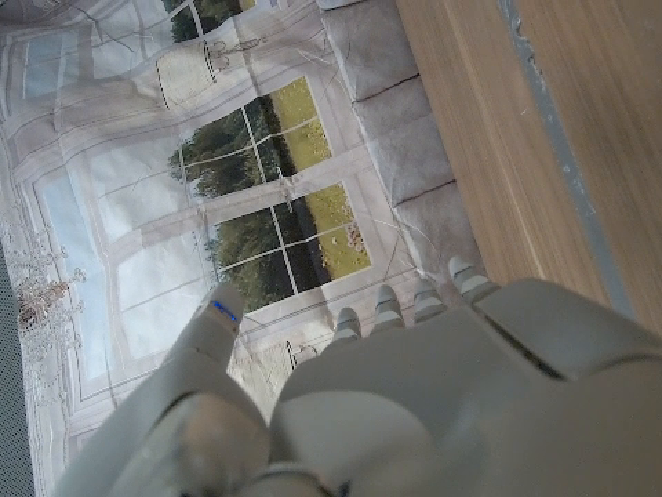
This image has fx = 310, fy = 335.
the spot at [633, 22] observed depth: 15.0 cm
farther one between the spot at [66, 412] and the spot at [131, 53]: The spot at [131, 53]
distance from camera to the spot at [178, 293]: 48.9 cm
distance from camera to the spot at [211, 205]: 52.2 cm
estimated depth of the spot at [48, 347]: 59.0 cm
